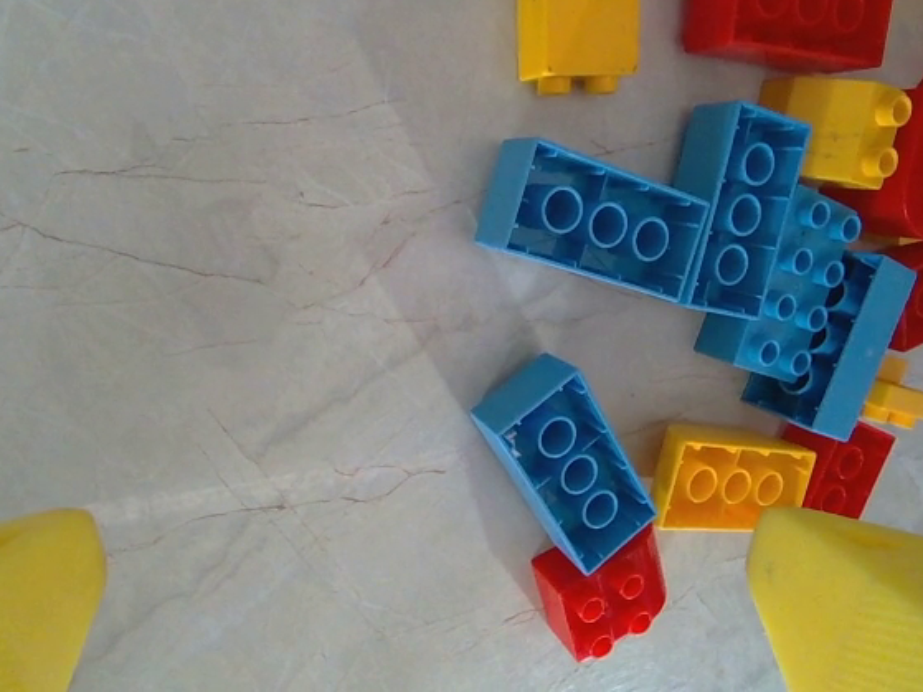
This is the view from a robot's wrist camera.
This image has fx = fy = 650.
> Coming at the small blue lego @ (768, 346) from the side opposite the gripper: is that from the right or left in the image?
Right.
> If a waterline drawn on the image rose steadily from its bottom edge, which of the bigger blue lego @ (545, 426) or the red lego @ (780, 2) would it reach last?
The red lego.
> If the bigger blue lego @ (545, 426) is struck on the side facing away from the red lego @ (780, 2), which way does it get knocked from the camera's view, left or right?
Right.
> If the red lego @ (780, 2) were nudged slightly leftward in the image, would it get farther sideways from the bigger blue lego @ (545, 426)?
No.
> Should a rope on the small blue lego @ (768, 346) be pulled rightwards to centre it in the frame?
No.
